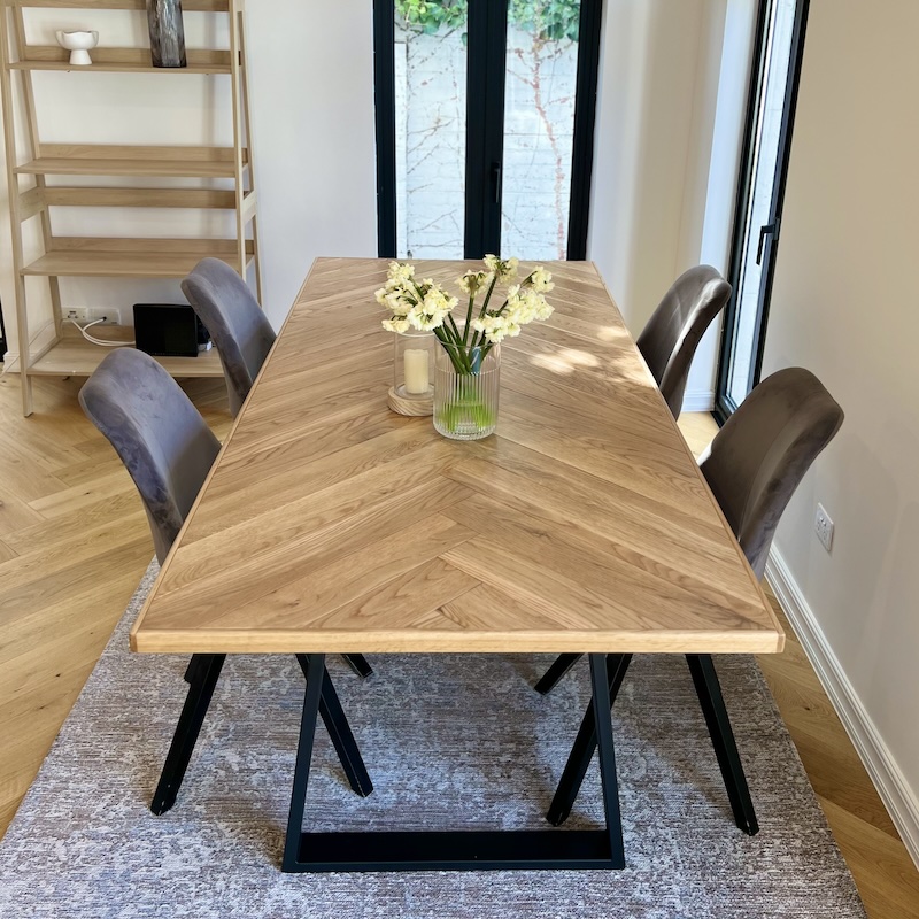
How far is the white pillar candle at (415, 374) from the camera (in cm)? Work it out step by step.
Edge pixels: (416, 348), (417, 395)
Real size ≈ 10.7 cm
Apparent size = √((417 - 416)² + (395 - 348)²) = 47 px
Focal length ≈ 1020 px
Distance from the camera = focal length · real size / apparent size = 1020 · 10.7 / 47 = 232.2 cm
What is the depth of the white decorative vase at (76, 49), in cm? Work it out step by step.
Edge pixels: (56, 37), (98, 37)
Real size ≈ 16.5 cm
Apparent size = 98 - 56 = 42 px
Distance from the camera = focal length · real size / apparent size = 1020 · 16.5 / 42 = 400.7 cm
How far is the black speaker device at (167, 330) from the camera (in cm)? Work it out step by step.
Edge pixels: (134, 331), (208, 331)
Real size ≈ 32.0 cm
Apparent size = 208 - 134 = 74 px
Distance from the camera = focal length · real size / apparent size = 1020 · 32.0 / 74 = 441.1 cm
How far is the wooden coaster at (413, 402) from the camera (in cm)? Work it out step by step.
Edge pixels: (388, 399), (433, 407)
Real size ≈ 10.5 cm
Apparent size = √((433 - 388)² + (407 - 399)²) = 46 px
Distance from the camera = focal length · real size / apparent size = 1020 · 10.5 / 46 = 232.8 cm
